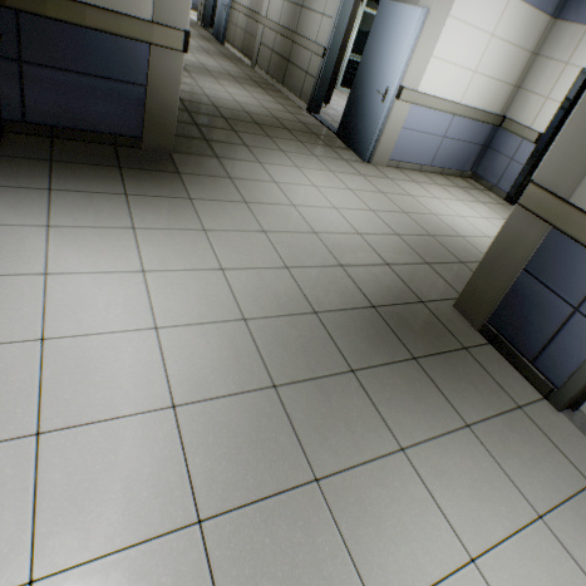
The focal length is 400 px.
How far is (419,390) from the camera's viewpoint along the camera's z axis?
2.39 meters

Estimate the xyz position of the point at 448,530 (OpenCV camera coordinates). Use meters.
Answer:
(0.68, 1.01, 1.79)

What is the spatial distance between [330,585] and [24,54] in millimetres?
4049

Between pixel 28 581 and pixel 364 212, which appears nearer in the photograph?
pixel 28 581

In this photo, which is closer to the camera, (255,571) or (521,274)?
(255,571)

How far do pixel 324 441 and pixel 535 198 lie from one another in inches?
80.7

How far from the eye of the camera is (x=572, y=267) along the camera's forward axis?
7.92ft

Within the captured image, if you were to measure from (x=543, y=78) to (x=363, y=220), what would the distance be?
4.26 meters

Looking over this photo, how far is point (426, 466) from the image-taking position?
2.01m

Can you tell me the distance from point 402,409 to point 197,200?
7.77ft

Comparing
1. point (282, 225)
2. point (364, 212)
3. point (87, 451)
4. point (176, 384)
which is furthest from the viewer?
point (364, 212)

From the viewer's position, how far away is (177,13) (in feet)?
10.8

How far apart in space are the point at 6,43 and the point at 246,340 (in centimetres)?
303

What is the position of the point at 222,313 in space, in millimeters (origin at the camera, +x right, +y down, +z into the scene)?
(-413, 109, 2460)

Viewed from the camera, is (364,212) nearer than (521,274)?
No

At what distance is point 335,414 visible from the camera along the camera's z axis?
210 cm

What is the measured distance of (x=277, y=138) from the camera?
5500 millimetres

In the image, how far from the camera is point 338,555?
1.61 metres

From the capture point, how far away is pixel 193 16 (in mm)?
14923

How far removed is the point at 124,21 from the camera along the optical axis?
3199 mm

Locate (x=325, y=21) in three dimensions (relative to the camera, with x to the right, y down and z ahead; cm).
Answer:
(58, -479, 664)

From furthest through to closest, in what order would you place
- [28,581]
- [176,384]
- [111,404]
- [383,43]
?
[383,43] → [176,384] → [111,404] → [28,581]

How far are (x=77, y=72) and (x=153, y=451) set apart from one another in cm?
325
